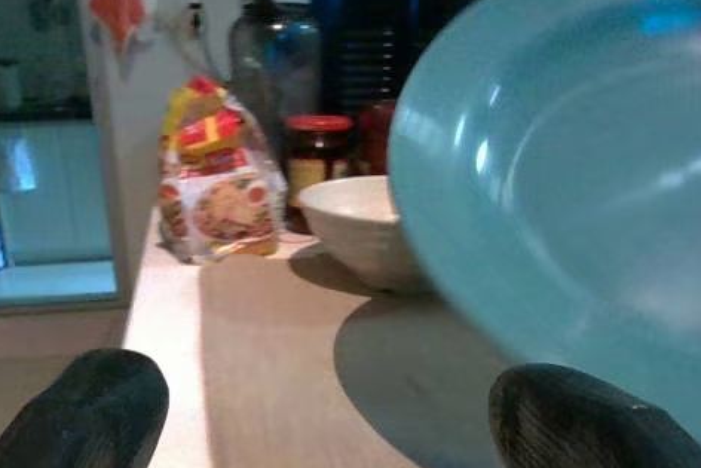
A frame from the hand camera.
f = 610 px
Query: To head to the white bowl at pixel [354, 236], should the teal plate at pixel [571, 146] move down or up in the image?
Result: Down.
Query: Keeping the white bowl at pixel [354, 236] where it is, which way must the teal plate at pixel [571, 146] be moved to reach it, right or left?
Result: Left.
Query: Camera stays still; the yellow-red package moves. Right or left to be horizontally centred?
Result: Right.
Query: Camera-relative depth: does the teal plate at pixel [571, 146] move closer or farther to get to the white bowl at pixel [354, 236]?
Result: Farther.
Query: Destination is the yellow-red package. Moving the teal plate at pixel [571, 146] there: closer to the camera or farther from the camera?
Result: Farther.
